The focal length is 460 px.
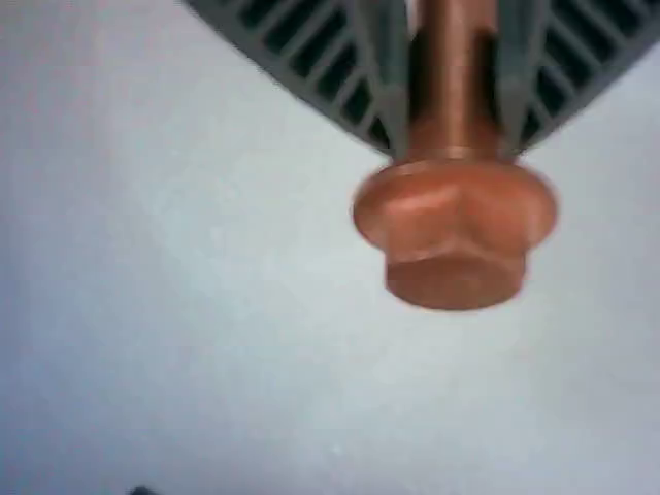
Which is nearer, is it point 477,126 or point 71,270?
point 477,126

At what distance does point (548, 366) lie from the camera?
0.17 meters

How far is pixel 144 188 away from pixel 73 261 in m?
0.04

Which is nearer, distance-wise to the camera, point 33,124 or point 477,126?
point 477,126

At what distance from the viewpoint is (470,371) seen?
0.17m

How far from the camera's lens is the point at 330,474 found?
189mm

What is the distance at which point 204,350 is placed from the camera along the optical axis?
0.579ft

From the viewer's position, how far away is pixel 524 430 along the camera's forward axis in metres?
0.17

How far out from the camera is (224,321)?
0.17 metres

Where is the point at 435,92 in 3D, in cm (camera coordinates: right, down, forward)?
(1.8, -2.6, 8.0)

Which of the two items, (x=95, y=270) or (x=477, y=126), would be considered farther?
(x=95, y=270)

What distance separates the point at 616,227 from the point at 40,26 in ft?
0.62

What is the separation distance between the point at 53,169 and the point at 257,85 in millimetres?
76

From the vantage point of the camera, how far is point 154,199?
0.16 metres

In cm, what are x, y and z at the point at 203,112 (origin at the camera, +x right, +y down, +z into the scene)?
(-4.0, -4.3, 14.8)

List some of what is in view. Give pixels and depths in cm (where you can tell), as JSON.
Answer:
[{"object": "white sheet", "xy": [155, 310], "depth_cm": 17.3}, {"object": "bolt", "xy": [453, 233]}]

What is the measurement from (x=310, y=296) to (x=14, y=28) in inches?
5.00

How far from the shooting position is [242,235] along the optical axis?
16.0 cm
